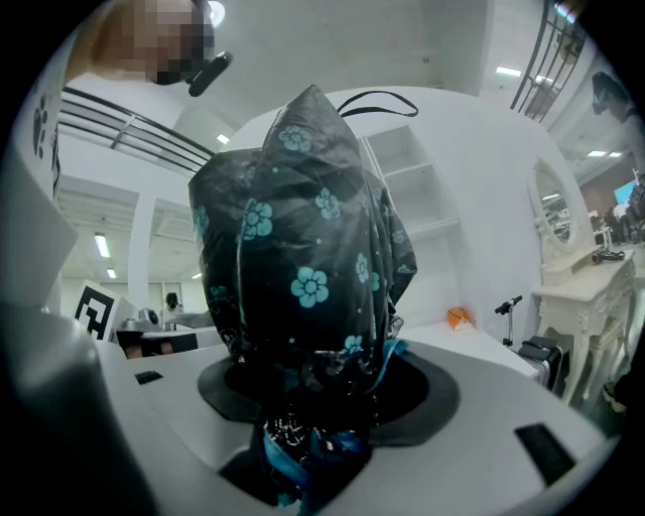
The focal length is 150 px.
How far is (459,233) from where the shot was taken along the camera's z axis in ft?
2.008

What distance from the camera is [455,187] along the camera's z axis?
0.581m

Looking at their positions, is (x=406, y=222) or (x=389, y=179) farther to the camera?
(x=406, y=222)

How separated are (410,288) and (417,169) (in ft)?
2.256

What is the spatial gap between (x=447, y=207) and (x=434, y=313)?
0.620 meters

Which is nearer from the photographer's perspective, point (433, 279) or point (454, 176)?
point (454, 176)

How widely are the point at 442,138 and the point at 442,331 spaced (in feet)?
3.516

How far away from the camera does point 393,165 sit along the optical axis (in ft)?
2.923

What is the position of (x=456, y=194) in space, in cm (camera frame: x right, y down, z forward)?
(64.2, -31.9, 57.8)

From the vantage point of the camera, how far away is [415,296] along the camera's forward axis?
844 mm

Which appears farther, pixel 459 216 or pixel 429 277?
pixel 429 277

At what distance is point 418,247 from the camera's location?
0.862 metres

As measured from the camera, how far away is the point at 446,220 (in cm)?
59.3

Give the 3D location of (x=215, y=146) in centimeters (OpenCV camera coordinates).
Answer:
(-212.9, -217.9, 216.9)

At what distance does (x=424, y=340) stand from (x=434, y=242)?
57.3 cm

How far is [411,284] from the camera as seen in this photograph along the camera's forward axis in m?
0.862

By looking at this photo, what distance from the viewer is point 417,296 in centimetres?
83.9

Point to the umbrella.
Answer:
(302, 262)
